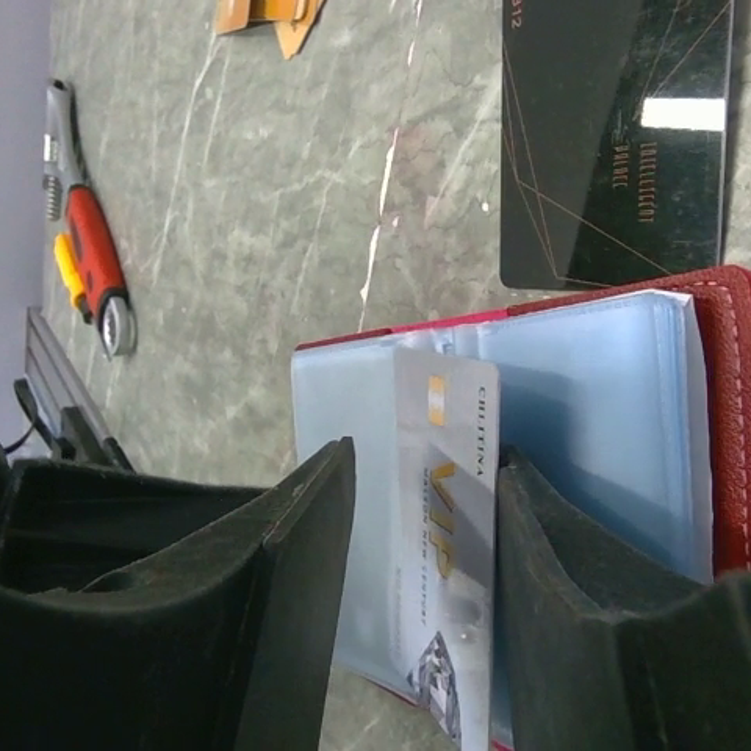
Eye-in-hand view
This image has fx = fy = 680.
how much further forward from the jaw tips to the black card @ (617,63)
A rough figure will do.

47 mm

Estimate how far the black card @ (617,63) sits to the left or right of the gripper tips. A rough figure will do.

38 mm to the right

